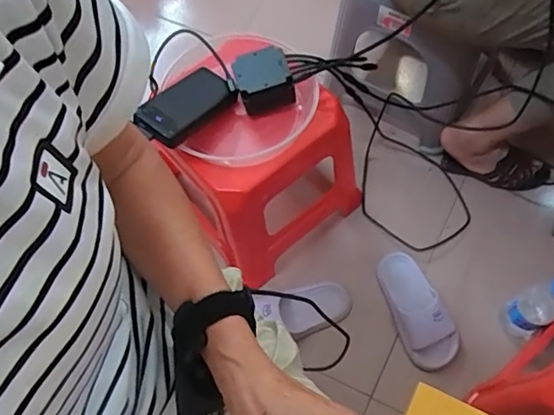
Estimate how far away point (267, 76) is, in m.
0.712
